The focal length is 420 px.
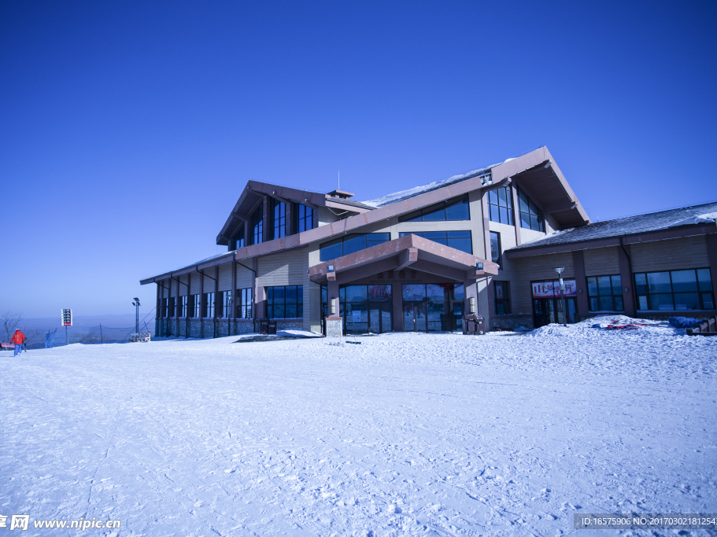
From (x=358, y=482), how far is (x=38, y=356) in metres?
18.8

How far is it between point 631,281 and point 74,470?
24.5 m

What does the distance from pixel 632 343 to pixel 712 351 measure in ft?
7.11

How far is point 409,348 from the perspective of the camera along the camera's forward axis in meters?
14.8

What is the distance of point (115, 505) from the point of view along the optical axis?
341 cm

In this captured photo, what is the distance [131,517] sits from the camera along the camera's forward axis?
3.24 m

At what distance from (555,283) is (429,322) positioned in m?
8.15

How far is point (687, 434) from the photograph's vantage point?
4.74 meters

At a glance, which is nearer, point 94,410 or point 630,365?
point 94,410

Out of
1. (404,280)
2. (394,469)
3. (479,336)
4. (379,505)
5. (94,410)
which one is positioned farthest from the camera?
(404,280)

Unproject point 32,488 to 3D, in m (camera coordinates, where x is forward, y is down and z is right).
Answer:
(3.74, 1.97, -2.92)

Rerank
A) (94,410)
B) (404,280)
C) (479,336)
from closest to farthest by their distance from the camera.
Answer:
(94,410), (479,336), (404,280)

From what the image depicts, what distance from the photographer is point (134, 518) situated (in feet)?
10.6

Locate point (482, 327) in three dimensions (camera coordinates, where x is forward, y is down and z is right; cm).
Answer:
(2039, 287, 604)

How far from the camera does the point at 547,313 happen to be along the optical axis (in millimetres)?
25191

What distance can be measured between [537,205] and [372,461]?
2822cm

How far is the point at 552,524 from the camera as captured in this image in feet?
10.0

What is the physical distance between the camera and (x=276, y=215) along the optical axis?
2787cm

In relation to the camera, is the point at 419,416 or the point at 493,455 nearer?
the point at 493,455

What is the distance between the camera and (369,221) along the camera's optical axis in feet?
72.9

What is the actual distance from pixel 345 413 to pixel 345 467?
1928mm

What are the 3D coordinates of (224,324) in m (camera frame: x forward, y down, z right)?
(28.50, 3.80, -9.11)
